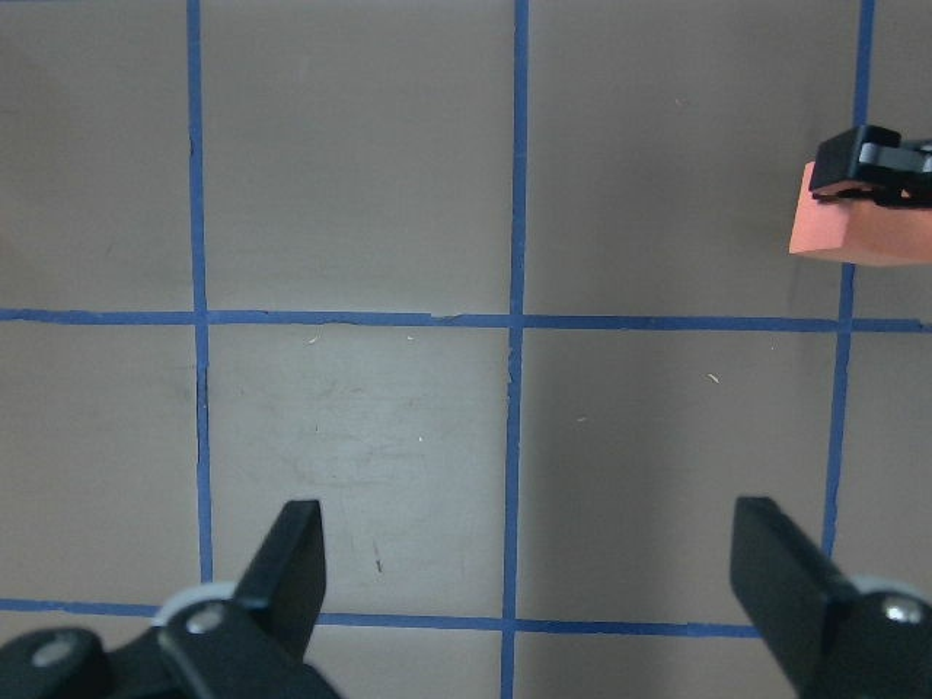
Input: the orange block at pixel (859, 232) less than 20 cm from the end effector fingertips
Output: no
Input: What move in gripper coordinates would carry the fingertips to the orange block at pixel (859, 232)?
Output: right 19.4 cm, up 5.6 cm and forward 23.7 cm
